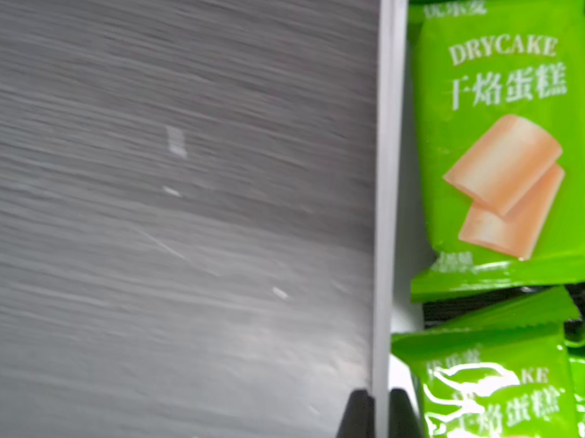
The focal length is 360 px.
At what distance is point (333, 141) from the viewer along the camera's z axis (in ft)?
0.45

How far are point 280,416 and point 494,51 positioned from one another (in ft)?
0.50

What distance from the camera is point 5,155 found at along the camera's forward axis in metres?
0.16

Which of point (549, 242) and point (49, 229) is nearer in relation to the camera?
point (549, 242)

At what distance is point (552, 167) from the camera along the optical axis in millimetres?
79

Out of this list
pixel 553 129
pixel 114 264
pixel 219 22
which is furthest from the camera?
pixel 114 264

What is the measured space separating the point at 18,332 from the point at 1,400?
0.096 feet

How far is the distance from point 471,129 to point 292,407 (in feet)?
0.43

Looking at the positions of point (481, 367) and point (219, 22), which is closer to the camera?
point (481, 367)

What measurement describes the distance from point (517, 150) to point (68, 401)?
193 millimetres

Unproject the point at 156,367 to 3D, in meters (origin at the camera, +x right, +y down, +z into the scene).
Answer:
(-0.053, 0.057, 0.165)

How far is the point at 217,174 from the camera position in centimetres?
14.6

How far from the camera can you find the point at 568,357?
0.271 feet

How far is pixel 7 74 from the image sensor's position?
15.2 centimetres

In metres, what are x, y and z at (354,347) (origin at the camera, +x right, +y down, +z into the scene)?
(0.027, 0.051, 0.151)

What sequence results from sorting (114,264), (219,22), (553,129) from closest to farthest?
(553,129) < (219,22) < (114,264)

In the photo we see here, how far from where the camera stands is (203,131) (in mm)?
144

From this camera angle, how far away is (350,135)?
136 mm

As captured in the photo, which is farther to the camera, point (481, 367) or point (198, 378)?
point (198, 378)

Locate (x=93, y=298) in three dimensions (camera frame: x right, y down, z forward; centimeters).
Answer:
(-7.6, 2.9, 16.3)

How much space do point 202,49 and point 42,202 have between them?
0.08 meters

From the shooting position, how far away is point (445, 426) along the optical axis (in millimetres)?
88

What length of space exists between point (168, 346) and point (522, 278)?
0.14 meters
